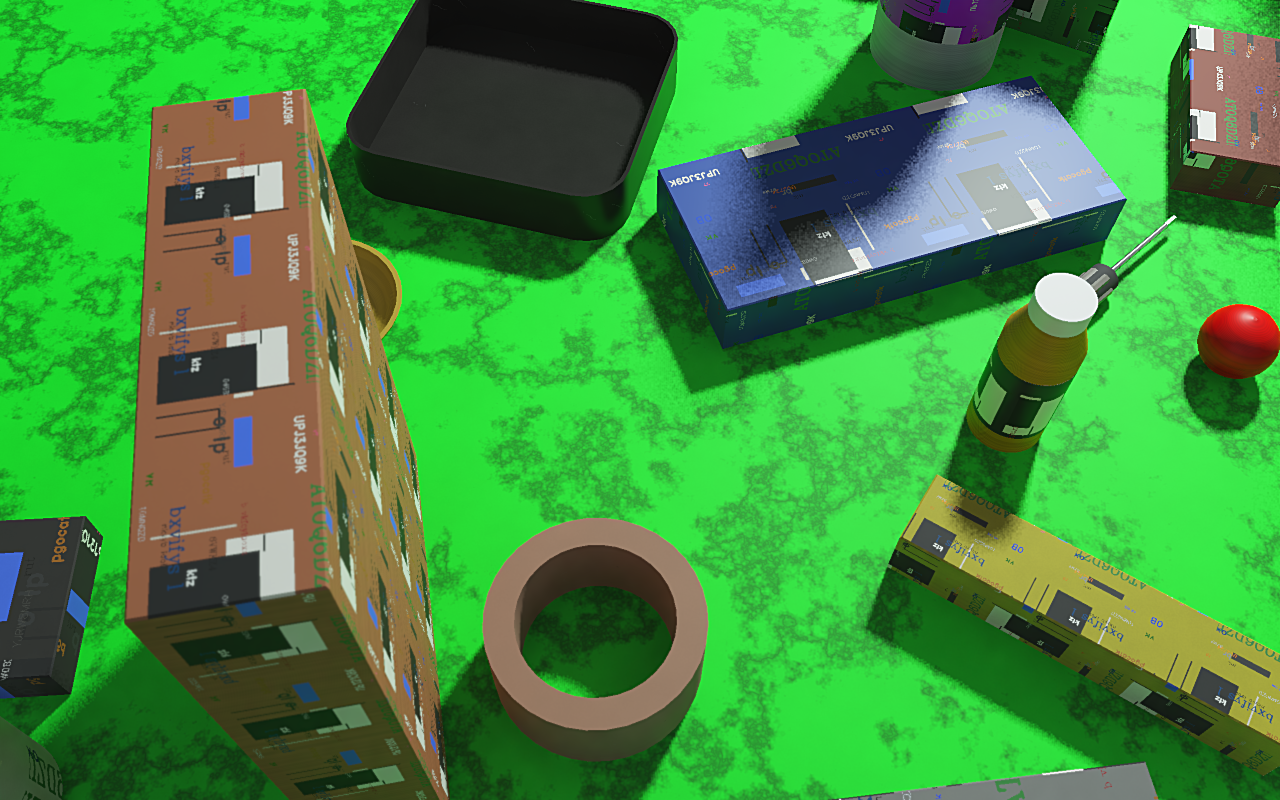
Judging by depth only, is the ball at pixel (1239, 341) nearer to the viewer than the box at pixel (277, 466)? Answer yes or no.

no

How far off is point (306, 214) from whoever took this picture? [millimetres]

The depth is 393 millimetres.

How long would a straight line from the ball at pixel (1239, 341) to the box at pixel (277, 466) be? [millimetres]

My estimate is 539 millimetres.

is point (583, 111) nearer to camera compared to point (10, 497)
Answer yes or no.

no

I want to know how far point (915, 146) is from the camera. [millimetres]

Roughly 729 millimetres from the viewpoint.

